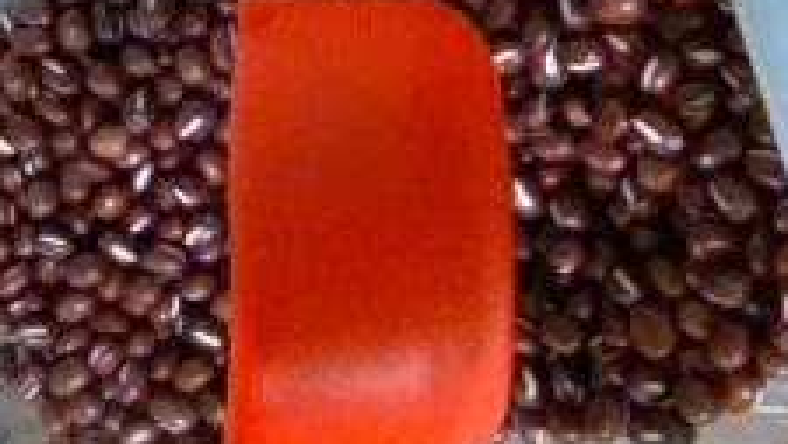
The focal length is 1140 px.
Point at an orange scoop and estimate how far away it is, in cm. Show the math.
Location: (372, 222)
Edges: (232, 242), (513, 242)
Size in the image = 513 - 232 = 281 px
Physical size: about 2.7 cm
Distance from the camera = focal length * physical size / size in the image = 1140 * 2.7 / 281 = 11.0 cm
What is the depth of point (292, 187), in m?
0.106
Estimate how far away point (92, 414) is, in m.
0.199
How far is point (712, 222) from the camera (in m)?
0.150
